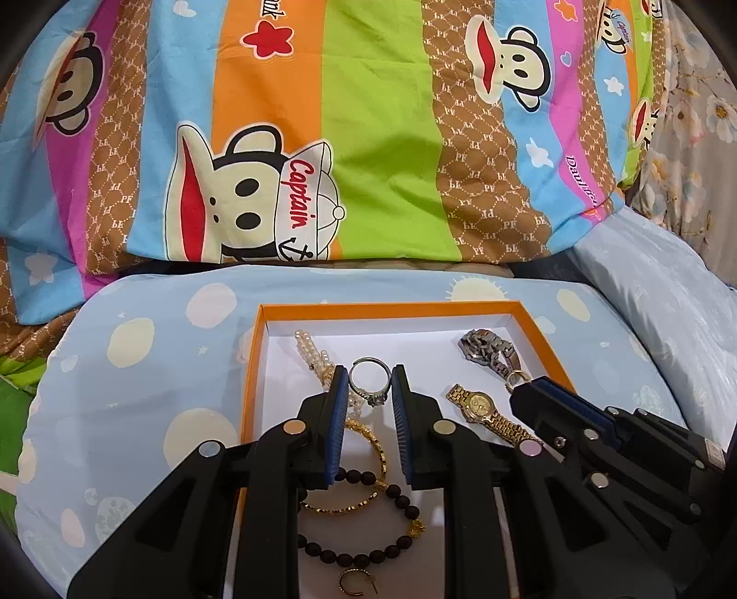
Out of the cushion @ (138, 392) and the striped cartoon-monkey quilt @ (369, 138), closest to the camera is the cushion.
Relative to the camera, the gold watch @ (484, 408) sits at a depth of 16.8 cm.
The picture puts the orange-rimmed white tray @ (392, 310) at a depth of 20.2 cm.
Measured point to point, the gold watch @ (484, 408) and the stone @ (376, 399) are 8.9 cm apart.
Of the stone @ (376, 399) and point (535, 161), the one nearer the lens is the stone @ (376, 399).
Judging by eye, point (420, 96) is 29.6 cm from the camera.
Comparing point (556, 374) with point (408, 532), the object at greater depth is point (556, 374).
